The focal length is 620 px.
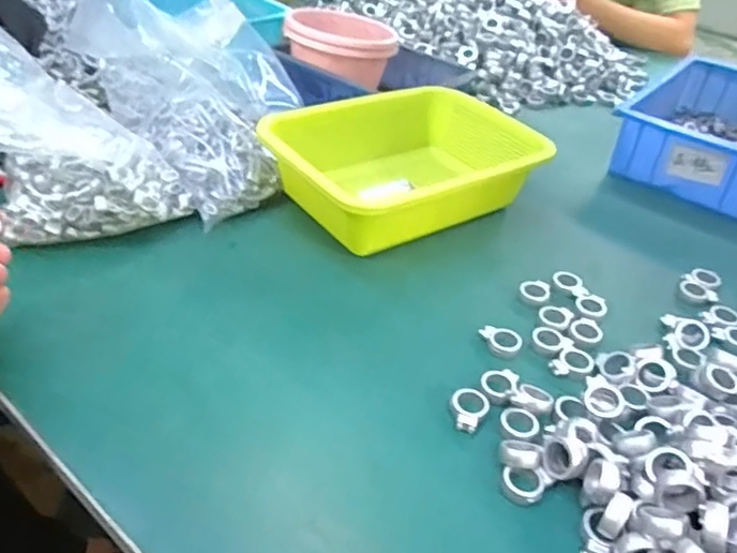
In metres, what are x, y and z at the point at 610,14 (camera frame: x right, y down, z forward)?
(0.434, -0.470, 1.109)

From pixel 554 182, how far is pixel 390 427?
17.07 inches

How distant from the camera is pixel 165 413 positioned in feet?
1.325

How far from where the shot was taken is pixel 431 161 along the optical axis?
72.1 cm

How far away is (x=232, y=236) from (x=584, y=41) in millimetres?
703

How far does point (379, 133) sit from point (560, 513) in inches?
18.10

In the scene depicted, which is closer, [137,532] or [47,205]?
[137,532]

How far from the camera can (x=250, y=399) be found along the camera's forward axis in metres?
0.417

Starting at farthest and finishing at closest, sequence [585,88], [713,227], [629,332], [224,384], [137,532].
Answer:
[585,88] > [713,227] > [629,332] > [224,384] > [137,532]

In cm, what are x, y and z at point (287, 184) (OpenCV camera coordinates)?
(-8.3, -9.4, 63.1)

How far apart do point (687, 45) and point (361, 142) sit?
78.7 cm

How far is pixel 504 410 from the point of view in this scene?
0.429 meters

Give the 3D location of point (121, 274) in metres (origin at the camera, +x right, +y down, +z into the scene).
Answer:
(-0.206, -0.001, 0.515)

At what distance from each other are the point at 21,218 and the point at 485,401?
1.353 feet

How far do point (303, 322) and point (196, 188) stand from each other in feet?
0.668

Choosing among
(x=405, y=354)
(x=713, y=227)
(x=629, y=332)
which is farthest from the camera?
(x=713, y=227)

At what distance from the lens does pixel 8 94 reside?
51.5cm

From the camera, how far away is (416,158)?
28.46 inches

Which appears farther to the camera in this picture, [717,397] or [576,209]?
[576,209]

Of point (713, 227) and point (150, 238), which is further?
point (713, 227)

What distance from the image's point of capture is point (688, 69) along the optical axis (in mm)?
859

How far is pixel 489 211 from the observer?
25.66 inches

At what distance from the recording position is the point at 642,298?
57.0 centimetres
